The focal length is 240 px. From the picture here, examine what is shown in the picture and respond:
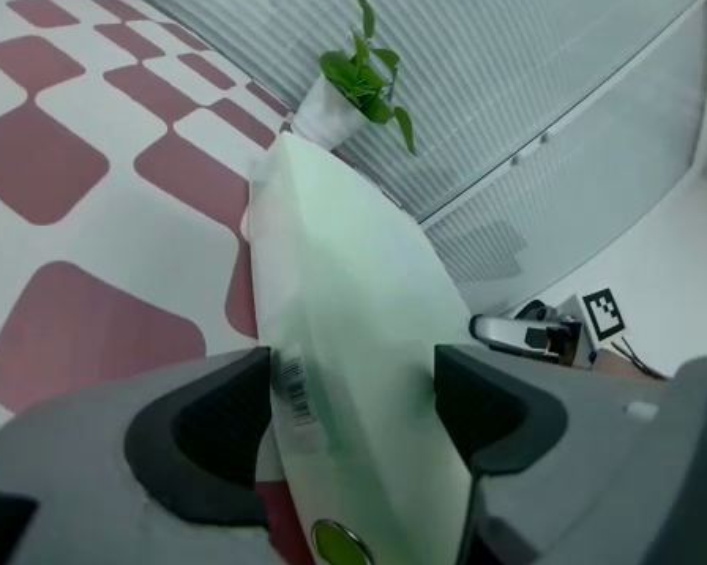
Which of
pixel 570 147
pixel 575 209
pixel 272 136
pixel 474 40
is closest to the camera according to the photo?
pixel 272 136

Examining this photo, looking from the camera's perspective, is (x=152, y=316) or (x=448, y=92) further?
(x=448, y=92)

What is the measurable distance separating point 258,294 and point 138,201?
9.2 cm

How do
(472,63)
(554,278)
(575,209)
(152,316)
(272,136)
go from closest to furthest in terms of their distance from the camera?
(152,316), (272,136), (472,63), (575,209), (554,278)

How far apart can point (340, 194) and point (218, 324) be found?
0.12 meters

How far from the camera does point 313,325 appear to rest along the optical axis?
3.79 inches

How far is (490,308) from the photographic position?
1285 mm

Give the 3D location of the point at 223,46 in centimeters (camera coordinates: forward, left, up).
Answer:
(27.2, 24.8, 41.9)

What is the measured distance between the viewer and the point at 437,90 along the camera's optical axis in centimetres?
38.9

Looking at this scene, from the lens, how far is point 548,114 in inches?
16.62

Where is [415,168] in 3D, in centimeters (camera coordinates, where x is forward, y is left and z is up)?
(54.4, -16.0, 28.7)

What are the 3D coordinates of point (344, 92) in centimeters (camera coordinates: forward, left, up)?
(25.3, 1.3, 25.1)

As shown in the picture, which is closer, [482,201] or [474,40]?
[474,40]

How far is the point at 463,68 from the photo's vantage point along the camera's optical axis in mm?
348

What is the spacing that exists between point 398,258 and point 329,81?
26.2 cm

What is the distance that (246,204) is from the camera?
0.18 meters

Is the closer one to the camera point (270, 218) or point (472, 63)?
point (270, 218)

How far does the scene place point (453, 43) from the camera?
0.30 metres

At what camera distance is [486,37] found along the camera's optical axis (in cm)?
28.7

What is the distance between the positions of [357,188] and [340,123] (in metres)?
0.17

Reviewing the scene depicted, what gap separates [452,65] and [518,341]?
52.4cm

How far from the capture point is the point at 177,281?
0.11m
